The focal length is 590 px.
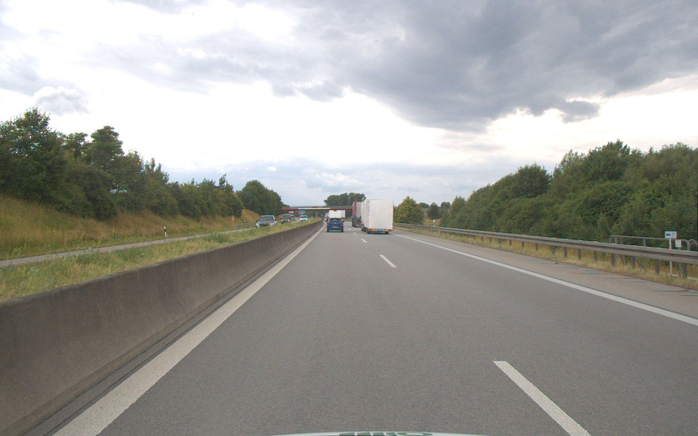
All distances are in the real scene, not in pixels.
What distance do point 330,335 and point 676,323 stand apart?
5.08 metres

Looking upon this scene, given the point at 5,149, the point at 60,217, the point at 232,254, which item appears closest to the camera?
the point at 232,254

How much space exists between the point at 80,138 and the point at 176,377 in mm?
62710

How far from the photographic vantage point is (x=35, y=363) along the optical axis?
14.7 ft

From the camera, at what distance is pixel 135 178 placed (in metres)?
58.6

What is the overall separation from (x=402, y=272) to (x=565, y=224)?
169 feet

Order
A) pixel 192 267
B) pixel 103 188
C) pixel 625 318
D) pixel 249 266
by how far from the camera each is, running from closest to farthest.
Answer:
pixel 625 318, pixel 192 267, pixel 249 266, pixel 103 188

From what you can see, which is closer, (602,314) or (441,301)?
(602,314)

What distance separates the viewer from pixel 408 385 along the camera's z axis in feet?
17.5

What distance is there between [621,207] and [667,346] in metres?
44.3

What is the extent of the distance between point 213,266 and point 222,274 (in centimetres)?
66

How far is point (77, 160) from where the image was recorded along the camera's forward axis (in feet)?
184

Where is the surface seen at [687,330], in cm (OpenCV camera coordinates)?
(459, 152, 811)

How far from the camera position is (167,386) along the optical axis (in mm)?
5199

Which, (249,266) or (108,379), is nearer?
(108,379)

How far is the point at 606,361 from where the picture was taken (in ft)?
20.6

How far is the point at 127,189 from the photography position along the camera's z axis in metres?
58.3

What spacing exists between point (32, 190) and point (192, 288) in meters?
41.1

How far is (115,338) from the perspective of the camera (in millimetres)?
6007

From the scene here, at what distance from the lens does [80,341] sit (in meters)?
5.33

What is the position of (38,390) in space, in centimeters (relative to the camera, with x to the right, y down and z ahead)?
(-237, 126, 440)

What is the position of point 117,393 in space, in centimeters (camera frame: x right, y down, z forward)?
(-203, 146, 502)
